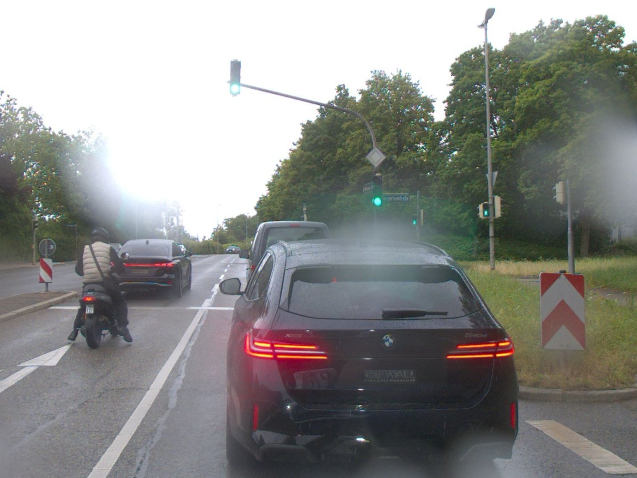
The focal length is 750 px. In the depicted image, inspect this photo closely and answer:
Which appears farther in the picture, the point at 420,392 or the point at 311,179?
the point at 311,179

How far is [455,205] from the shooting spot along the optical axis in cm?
5195

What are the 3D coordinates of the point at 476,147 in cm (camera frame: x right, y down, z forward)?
(1022, -565, 4883)

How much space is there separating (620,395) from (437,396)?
147 inches

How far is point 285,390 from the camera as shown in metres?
4.20

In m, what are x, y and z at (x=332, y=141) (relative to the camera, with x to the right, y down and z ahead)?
(1.18, -8.29, 66.32)

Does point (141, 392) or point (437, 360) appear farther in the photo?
point (141, 392)

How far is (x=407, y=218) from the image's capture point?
5062 centimetres

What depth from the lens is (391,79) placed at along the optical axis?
63327mm

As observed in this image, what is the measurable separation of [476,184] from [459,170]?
1.72 meters

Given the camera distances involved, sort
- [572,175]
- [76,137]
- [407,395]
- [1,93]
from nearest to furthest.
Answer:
[407,395] → [572,175] → [1,93] → [76,137]

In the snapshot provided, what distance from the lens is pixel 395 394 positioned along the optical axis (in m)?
4.26

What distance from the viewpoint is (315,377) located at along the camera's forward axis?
4275mm

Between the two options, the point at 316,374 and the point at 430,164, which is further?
the point at 430,164

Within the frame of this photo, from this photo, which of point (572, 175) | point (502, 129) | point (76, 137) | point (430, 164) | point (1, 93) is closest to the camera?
point (572, 175)

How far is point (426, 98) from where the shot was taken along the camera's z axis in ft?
203

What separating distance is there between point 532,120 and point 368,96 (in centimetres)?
1654

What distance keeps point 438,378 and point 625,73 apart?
152 feet

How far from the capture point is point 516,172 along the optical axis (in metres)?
50.0

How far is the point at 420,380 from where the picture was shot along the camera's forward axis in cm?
429

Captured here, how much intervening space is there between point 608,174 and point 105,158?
65.8 meters

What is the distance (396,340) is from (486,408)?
2.20 feet

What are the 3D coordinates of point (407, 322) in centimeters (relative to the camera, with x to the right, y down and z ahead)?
(51, 46, 431)
